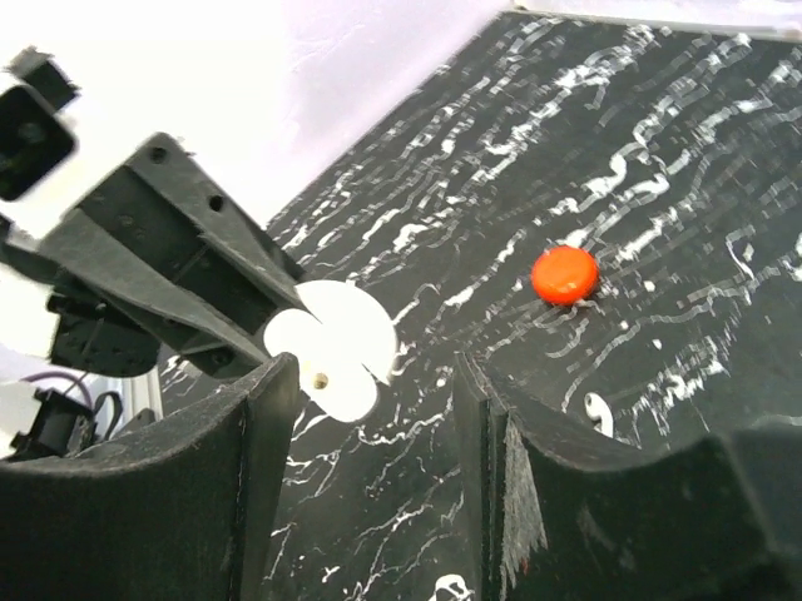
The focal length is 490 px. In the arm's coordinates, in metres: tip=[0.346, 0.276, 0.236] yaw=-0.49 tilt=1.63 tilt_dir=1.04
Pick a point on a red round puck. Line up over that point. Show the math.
Red round puck: pixel (565, 273)
Spot straight below the gripper: (566, 550)
Error right in the image ~ 0.053 m
Error up in the image ~ 0.181 m
Image right, in the arm's axes = (cos(yaw), sin(yaw)) = (cos(-0.49), sin(-0.49)) = (0.882, -0.471)
Image up, in the arm's axes = (-sin(yaw), cos(yaw)) = (0.471, 0.882)
Move = error right * image right + error up * image up = 0.053 * (0.882, -0.471) + 0.181 * (0.471, 0.882) = (0.132, 0.135) m
Target = tip + move = (0.346, 0.276) + (0.132, 0.135) = (0.478, 0.411) m
Distance to move = sqrt(0.132**2 + 0.135**2) = 0.189 m
Lined up before the move (within 0.02 m)? 0.189 >= 0.02, so no
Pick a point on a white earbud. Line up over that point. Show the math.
White earbud: pixel (598, 415)
Spot straight below the gripper: (566, 550)
Error right in the image ~ 0.041 m
Error up in the image ~ 0.073 m
Image right, in the arm's axes = (cos(yaw), sin(yaw)) = (cos(-0.49), sin(-0.49)) = (0.882, -0.471)
Image up, in the arm's axes = (-sin(yaw), cos(yaw)) = (0.471, 0.882)
Move = error right * image right + error up * image up = 0.041 * (0.882, -0.471) + 0.073 * (0.471, 0.882) = (0.071, 0.045) m
Target = tip + move = (0.346, 0.276) + (0.071, 0.045) = (0.417, 0.321) m
Distance to move = sqrt(0.071**2 + 0.045**2) = 0.084 m
Lined up before the move (within 0.02 m)? 0.084 >= 0.02, so no
